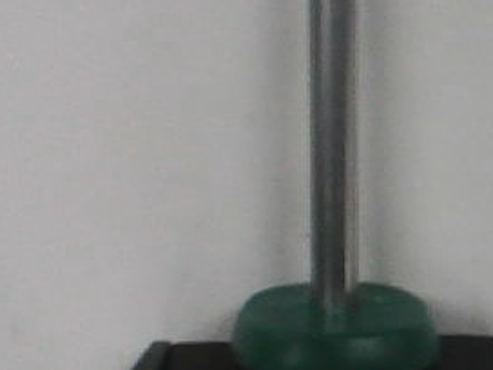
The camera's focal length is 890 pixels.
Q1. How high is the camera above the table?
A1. It's 114 millimeters up.

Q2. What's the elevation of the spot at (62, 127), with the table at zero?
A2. Its height is 0 millimeters.

